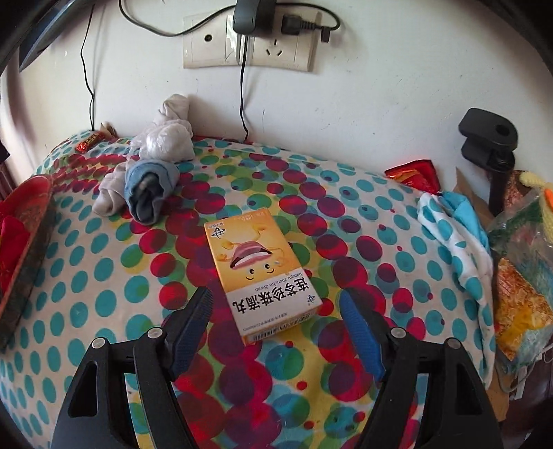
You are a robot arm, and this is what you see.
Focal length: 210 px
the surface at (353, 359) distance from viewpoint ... 13.5 centimetres
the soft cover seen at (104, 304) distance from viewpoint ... 13.5 centimetres
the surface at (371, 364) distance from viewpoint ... 6.6 centimetres
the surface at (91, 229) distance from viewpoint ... 18.2 centimetres
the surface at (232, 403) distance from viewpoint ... 11.0 centimetres
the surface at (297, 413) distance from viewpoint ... 10.8 centimetres
